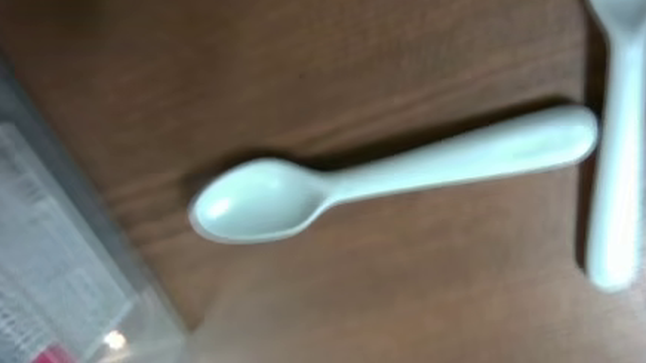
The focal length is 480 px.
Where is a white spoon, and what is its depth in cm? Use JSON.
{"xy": [264, 200], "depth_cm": 20.2}
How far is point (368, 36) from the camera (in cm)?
17.4
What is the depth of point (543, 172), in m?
0.194
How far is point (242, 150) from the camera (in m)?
0.196
